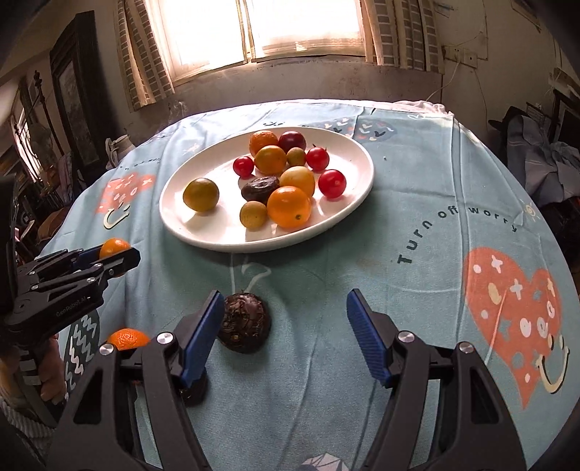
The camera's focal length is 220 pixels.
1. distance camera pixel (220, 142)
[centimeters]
~32.6 cm
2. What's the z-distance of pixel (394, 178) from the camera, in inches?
~9.2 in
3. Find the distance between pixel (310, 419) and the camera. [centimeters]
~9.9 cm
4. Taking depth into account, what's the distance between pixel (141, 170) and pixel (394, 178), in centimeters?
~45.7 cm
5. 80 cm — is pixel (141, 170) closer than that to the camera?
Yes
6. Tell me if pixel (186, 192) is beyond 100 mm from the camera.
Yes
